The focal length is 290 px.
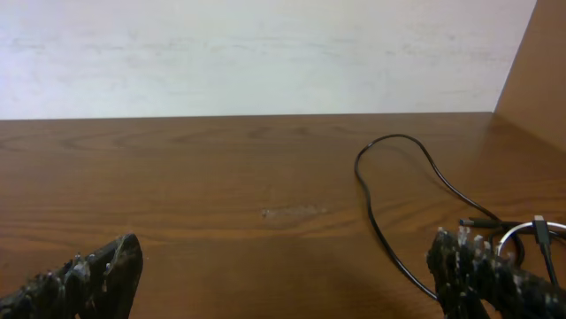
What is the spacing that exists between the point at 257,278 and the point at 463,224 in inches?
10.17

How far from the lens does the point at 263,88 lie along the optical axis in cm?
59.7

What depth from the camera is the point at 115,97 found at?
1.892 ft

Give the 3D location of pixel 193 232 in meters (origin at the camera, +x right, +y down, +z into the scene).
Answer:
(-0.100, 0.085, 0.330)

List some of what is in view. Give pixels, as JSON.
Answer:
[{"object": "black cord", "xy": [370, 217]}]

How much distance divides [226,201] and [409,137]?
0.366 meters

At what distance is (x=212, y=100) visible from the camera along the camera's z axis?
0.599 m

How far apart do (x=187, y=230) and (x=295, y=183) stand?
6.37 inches

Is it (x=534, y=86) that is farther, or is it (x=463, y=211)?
(x=534, y=86)

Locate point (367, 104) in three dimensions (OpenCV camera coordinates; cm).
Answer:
(19.4, -12.0, 63.8)

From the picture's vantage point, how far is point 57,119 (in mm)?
588

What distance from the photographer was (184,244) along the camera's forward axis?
12.43 inches

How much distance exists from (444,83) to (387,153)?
10.70 inches

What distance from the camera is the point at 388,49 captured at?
58.2cm

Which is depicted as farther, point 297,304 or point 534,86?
point 534,86

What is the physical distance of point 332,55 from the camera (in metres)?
0.578

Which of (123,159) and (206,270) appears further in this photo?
(123,159)

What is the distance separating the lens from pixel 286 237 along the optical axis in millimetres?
326
